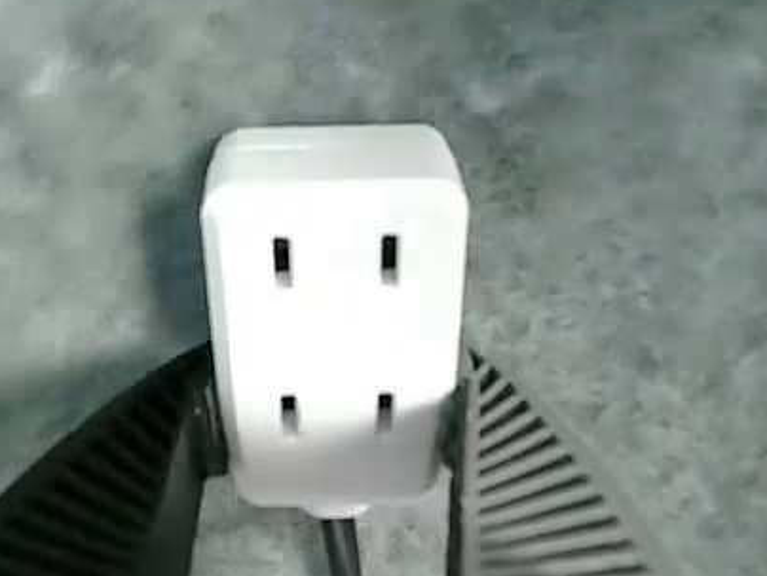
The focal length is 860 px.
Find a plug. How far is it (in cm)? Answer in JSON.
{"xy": [333, 225], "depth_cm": 10.0}
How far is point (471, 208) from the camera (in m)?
0.115
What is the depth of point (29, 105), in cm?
10.7
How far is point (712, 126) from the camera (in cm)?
11.0
